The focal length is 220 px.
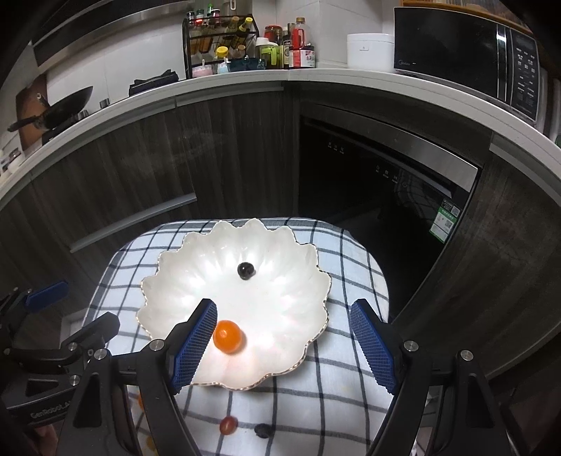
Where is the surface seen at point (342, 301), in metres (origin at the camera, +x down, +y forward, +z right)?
(0.097, 0.335, 0.095)

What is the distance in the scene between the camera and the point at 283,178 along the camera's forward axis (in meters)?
0.856

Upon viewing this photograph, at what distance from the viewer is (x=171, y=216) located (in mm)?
715

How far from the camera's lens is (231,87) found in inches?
21.02

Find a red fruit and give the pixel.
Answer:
(228,425)

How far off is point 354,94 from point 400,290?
535mm

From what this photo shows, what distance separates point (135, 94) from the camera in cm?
51.2

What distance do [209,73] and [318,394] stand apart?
1.043 m

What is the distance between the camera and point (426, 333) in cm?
45.8

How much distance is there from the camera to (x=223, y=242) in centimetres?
38.7

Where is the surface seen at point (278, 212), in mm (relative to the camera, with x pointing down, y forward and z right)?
(-132, 956, -25)

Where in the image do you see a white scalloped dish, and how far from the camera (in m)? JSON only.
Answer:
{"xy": [196, 262], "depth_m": 0.370}

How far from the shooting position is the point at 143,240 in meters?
0.454

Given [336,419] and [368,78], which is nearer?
[336,419]

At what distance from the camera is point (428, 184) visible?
0.352 m

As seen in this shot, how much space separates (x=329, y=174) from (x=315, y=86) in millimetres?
289

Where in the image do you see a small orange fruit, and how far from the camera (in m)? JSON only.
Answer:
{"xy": [228, 336], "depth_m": 0.262}

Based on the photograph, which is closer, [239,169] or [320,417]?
[320,417]

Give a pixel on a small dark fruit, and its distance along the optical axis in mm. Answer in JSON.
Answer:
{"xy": [245, 270], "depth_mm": 361}

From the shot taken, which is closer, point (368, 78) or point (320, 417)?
point (320, 417)

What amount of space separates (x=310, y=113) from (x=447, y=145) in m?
0.454
